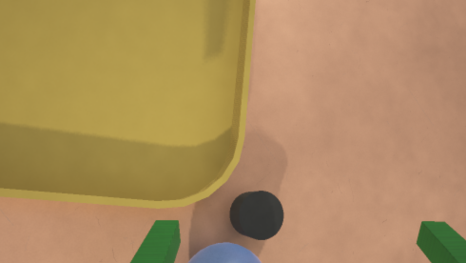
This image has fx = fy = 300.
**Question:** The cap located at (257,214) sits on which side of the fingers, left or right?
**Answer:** left

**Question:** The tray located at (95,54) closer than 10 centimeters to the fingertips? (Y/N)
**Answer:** N

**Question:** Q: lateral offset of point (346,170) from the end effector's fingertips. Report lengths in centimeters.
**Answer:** right: 5.8 centimeters

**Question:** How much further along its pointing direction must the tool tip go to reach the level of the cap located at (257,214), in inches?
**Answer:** 2.1 inches

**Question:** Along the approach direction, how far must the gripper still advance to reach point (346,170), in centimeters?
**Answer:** 11.3 centimeters

